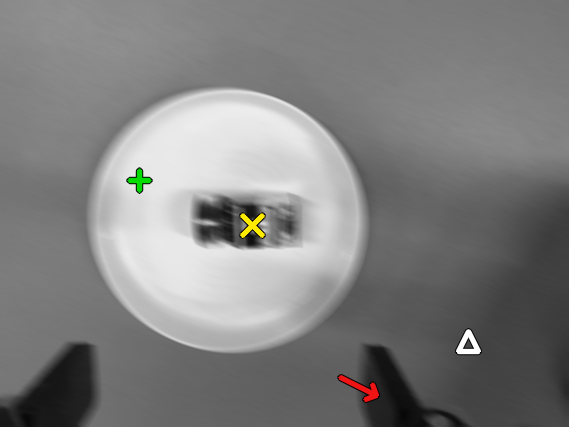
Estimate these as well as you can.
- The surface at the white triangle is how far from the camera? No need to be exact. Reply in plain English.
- Roughly 0.36 m.
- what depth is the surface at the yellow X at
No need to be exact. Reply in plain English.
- Somewhere near 0.29 m.
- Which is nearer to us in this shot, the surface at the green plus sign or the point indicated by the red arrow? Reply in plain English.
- That would be the point indicated by the red arrow.
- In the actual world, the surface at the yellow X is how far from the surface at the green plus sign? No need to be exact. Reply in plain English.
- Somewhere around 0.09 m.
